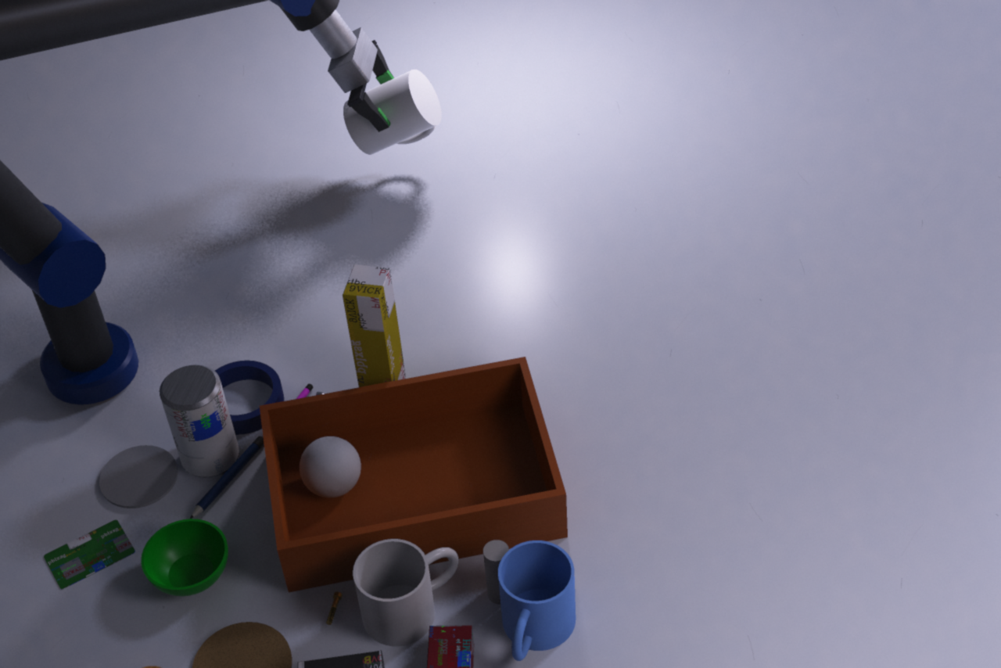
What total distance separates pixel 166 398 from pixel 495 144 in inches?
26.24

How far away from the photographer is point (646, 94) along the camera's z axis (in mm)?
2146

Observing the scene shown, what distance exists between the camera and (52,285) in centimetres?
165.1

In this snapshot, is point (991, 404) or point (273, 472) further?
point (991, 404)

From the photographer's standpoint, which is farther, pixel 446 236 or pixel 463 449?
pixel 446 236

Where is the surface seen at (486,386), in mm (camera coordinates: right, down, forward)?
(-15, 59, 1713)

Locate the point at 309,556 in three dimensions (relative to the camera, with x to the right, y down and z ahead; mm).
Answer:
(-195, 227, 1554)

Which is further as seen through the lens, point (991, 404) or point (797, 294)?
point (797, 294)

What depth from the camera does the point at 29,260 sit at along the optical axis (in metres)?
1.638

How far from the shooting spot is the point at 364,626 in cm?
155.3

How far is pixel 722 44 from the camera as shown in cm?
221.9

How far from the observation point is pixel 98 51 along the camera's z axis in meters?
2.290

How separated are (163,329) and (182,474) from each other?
0.237 metres

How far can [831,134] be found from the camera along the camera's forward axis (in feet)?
6.766

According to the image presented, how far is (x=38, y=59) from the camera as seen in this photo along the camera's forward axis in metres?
2.284

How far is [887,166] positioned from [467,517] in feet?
2.687

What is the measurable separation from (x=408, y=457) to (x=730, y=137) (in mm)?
688
